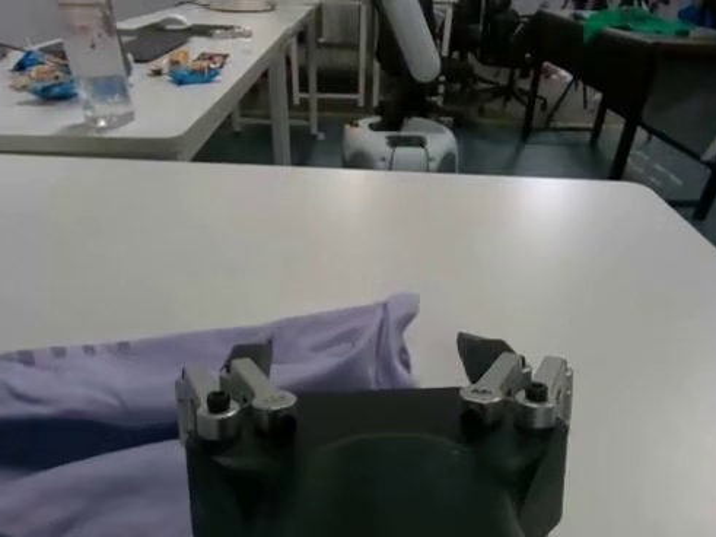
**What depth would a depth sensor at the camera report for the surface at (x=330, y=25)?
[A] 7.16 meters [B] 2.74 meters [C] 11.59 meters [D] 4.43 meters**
[D] 4.43 meters

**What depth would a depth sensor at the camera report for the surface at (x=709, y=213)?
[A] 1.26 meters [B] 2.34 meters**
[B] 2.34 meters

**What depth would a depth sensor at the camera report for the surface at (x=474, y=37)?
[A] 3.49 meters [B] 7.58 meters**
[A] 3.49 meters

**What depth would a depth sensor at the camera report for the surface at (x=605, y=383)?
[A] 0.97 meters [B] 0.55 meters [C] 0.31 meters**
[C] 0.31 meters

